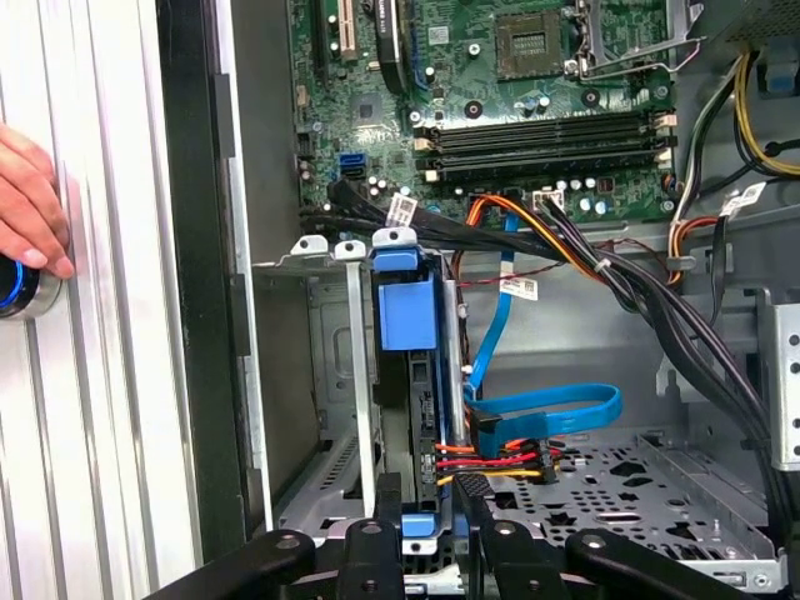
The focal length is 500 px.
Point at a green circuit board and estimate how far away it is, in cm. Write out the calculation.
Pixel: (348, 111)
Endpoints: (296, 111), (636, 111)
Apparent size = 636 - 296 = 340 px
Physical size: about 22.4 cm
Distance = focal length * physical size / apparent size = 500 * 22.4 / 340 = 32.9 cm
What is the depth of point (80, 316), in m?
0.384
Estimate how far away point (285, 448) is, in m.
0.268
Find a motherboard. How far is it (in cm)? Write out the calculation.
Pixel: (443, 103)
Endpoints: (296, 111), (673, 111)
Apparent size = 673 - 296 = 377 px
Physical size: about 24.2 cm
Distance = focal length * physical size / apparent size = 500 * 24.2 / 377 = 32.1 cm
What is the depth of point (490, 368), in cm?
35.1
